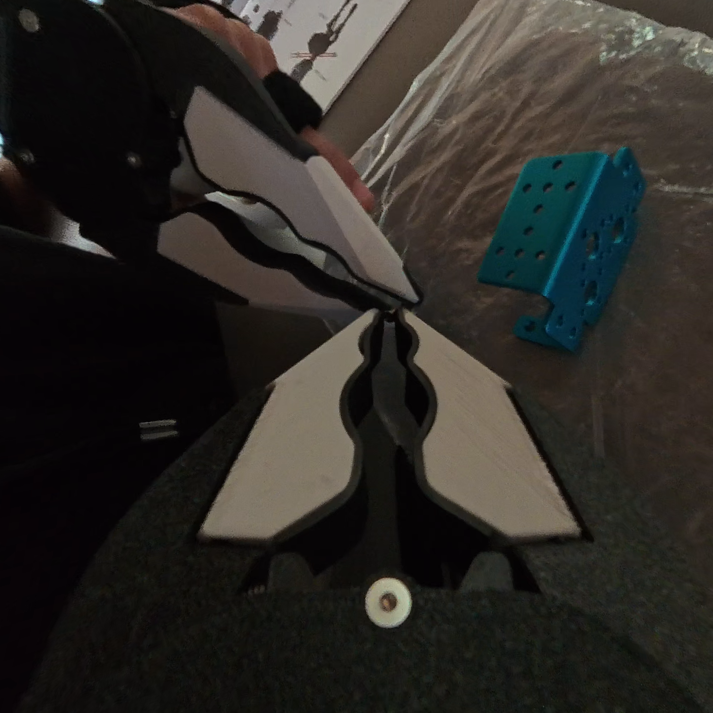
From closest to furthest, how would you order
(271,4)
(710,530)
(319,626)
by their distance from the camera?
(319,626)
(710,530)
(271,4)

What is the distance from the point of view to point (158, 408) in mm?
243

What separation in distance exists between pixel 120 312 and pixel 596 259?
10.67 inches

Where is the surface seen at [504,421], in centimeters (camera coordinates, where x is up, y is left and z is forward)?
(-1.4, -3.3, 8.3)

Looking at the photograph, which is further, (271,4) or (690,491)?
(271,4)

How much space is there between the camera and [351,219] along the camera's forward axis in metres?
0.140

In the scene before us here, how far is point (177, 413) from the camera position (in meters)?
0.236

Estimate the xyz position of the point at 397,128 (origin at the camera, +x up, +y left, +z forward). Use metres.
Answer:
(0.122, -0.023, 0.205)

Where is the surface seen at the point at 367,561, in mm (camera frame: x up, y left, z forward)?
(-83, -5, 161)

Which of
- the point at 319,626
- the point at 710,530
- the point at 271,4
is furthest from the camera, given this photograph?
the point at 271,4

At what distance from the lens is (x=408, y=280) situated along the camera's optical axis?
152 millimetres

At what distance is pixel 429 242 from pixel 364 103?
0.115m

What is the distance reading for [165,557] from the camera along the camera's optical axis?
0.211 feet

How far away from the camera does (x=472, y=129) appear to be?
0.567ft

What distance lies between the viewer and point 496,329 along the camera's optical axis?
145 mm

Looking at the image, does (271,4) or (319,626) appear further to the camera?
(271,4)

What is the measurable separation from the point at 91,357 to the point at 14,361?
0.032 meters

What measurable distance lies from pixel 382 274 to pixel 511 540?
0.107m

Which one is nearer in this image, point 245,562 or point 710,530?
point 245,562

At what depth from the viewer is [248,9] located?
0.344m

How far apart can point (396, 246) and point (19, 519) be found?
0.207m

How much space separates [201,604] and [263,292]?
0.397 ft

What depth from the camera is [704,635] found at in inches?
1.89
